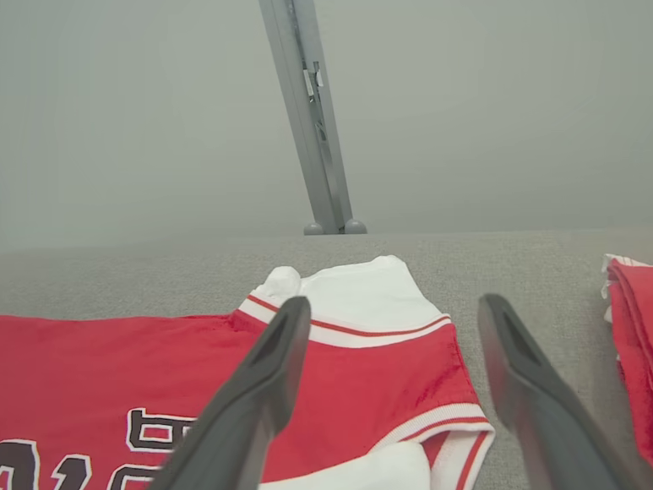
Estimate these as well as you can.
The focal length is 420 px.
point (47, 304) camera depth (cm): 42.3
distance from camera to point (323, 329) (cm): 28.3
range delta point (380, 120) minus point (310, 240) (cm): 20.3
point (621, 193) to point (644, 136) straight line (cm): 8.8
